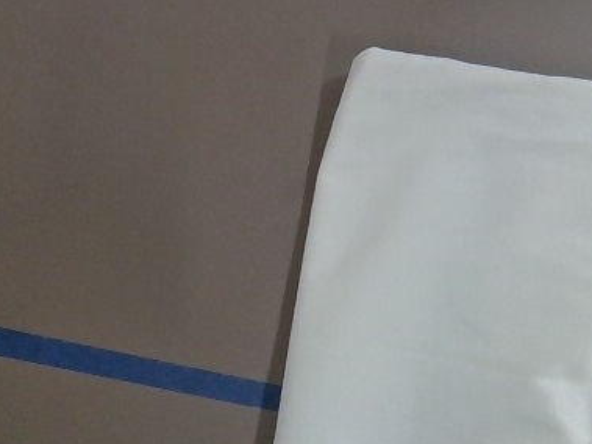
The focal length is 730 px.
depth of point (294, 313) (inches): 11.5
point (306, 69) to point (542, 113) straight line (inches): 4.5
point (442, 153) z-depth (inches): 12.8
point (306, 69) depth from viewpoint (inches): 12.6
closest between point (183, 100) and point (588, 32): point (183, 100)
